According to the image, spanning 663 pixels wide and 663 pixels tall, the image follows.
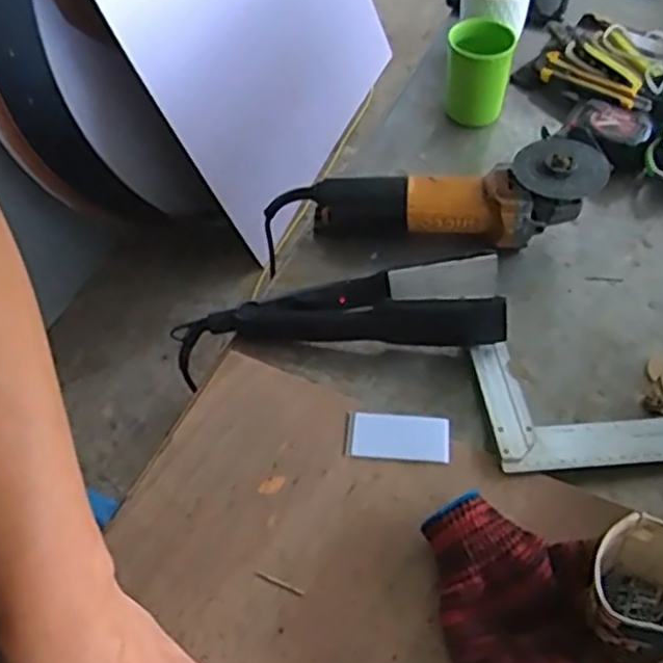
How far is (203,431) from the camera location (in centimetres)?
62.1

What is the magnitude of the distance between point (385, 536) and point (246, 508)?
0.348 feet

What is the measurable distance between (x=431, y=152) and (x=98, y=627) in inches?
24.39

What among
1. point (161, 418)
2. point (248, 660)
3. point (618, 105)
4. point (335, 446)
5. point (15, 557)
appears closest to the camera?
point (15, 557)

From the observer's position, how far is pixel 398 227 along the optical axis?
2.464 feet

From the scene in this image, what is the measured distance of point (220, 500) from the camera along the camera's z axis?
0.587 m

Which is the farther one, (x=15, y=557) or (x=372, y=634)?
(x=372, y=634)

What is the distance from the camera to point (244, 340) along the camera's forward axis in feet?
2.257

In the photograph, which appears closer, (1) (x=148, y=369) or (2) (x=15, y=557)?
(2) (x=15, y=557)

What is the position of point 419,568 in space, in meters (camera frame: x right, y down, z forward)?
(0.064, 0.170, 0.555)

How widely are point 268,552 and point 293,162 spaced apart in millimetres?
1577

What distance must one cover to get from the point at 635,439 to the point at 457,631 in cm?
21.6

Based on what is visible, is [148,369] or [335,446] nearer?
[335,446]

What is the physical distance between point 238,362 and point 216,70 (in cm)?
154.3

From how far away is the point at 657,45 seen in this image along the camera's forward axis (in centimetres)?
92.7

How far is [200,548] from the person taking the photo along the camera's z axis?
0.569 metres

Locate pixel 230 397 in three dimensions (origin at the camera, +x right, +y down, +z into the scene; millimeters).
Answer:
(-84, 54, 637)

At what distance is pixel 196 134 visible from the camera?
6.621 feet

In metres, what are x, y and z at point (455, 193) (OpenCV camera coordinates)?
(0.122, -0.135, 0.721)

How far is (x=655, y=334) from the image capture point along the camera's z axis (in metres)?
0.686

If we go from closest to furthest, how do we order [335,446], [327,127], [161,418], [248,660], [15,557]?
[15,557] → [248,660] → [335,446] → [161,418] → [327,127]

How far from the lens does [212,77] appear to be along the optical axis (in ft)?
6.601

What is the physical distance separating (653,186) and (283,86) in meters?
1.374
